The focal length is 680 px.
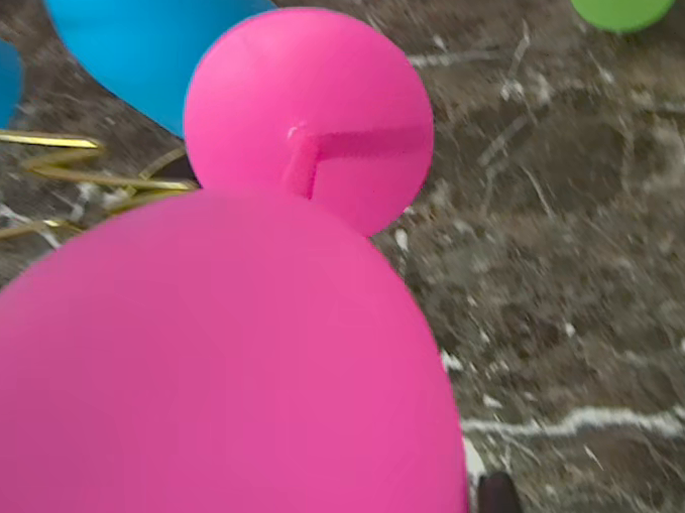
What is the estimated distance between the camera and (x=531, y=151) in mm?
423

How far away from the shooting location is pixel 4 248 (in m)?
0.60

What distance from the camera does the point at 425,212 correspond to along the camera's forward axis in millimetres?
448

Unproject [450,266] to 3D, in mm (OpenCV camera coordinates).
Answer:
(71, 5, 433)

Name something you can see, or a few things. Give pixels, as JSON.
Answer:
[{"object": "pink wine glass", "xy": [173, 439]}]

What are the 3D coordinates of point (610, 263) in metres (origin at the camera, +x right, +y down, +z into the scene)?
(0.161, 0.005, 0.389)

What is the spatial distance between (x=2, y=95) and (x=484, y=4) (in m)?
0.30

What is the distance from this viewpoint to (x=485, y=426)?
40.6cm

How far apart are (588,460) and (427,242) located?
0.15m

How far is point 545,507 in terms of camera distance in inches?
15.10

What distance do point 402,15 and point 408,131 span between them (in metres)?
0.36

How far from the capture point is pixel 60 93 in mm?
622

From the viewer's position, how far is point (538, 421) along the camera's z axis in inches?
15.48

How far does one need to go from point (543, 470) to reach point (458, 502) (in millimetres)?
335

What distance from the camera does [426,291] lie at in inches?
17.22
